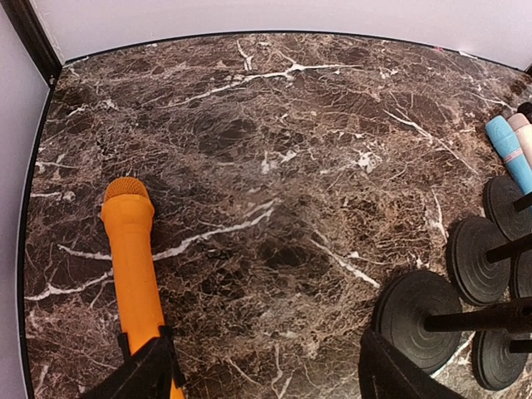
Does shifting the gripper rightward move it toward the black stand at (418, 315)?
yes
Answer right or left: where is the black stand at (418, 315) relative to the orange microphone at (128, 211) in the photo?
right
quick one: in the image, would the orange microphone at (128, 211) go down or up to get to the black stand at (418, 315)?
down
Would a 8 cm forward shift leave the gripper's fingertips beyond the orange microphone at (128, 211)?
no
